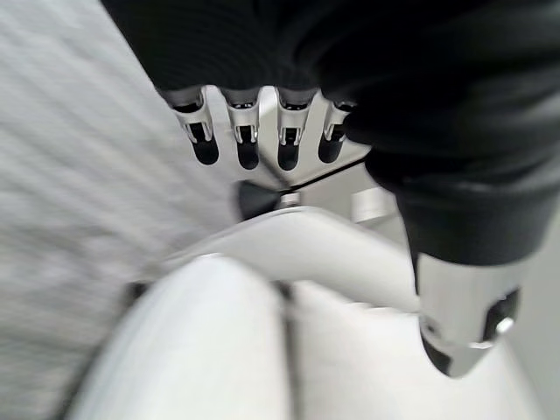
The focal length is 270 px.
<question>From the camera, how far is the spot at (279, 378)?</question>
<answer>It's 41.4cm away.</answer>
<question>Quick one: depth of the spot at (36, 300)?</question>
<answer>I'd estimate 53.4cm.</answer>
<question>So how far away from us is the spot at (378, 391) in this picture?</question>
<answer>It's about 37.5cm away.</answer>
<question>Does the spot at (324, 312) or the spot at (185, 91) sit farther from the camera?</question>
<answer>The spot at (324, 312), I'd say.</answer>
<question>what's the real distance the spot at (279, 378) to the spot at (36, 300)</question>
<answer>About 49.9cm apart.</answer>
